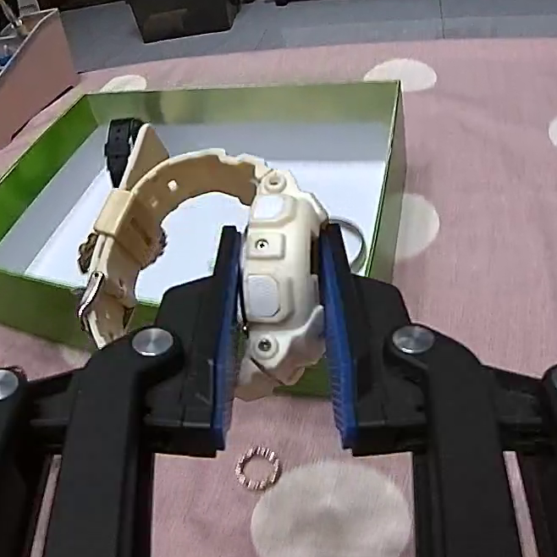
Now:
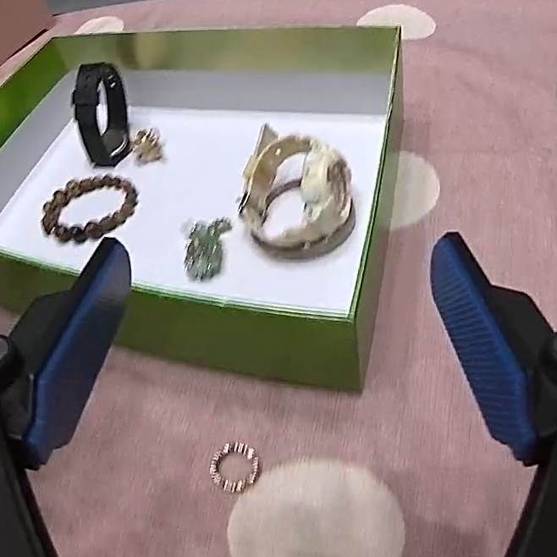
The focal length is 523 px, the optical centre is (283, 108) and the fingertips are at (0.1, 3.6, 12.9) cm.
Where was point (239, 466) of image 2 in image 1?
[261, 467]
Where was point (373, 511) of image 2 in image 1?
[382, 504]
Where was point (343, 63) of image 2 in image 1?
[348, 115]
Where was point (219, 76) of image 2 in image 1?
[238, 128]
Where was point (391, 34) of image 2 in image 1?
[392, 87]
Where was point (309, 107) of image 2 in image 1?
[318, 155]
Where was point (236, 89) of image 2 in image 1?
[253, 139]
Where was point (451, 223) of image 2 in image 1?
[450, 252]
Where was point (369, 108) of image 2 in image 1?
[371, 155]
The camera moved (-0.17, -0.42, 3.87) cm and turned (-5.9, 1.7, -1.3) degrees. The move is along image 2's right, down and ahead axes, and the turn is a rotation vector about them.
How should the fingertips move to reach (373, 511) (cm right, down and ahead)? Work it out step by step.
Match in image 1: (382, 504)
Lens distortion: large, but it has little effect on this depth
Corrected for the turn = (382, 504) rotated by (5.9, -1.7, 1.3) degrees = (352, 425)
Parallax in y = 425 - 511 = -86 px
Pixels from centre = 425 - 108 = 317 px
Depth = (focal length * move down - pixels from centre * move ahead) / parallax = (523 * (-0.42) - 317 * 3.87) / (-86) = (-219.66 - 1226.79) / (-86) = -1446.45 / (-86) = 16.8 cm
Right of the camera ≈ 3.8 cm
Down from the camera ≈ 16.9 cm
From the fingertips = (right, down, depth) - fingertips = (3.8, 16.9, 16.8) - (0.1, 3.6, 12.9) = (3.7, 13.3, 3.9) cm
Is that point where the fingertips would close? no
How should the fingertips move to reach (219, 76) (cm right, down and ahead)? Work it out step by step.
Match in image 1: (238, 128)
Lens distortion: small
Corrected for the turn = (238, 128) rotated by (5.9, -1.7, 1.3) degrees = (222, 73)
Parallax in x = 222 - 219 = 3 px, too small to triangulate
Estimated depth ≈ 37.8 cm
Right of the camera = (x - centre x) * depth / focal length = (219 - 283) * 37.8 / 523 = -4.6 cm
Down from the camera = (y - centre y) * depth / focal length = (76 - 108) * 37.8 / 523 = -2.3 cm
From the fingertips = (right, down, depth) - fingertips = (-4.6, -2.3, 37.8) - (0.1, 3.6, 12.9) = (-4.7, -5.9, 24.9) cm
Is that point where the fingertips would close? no
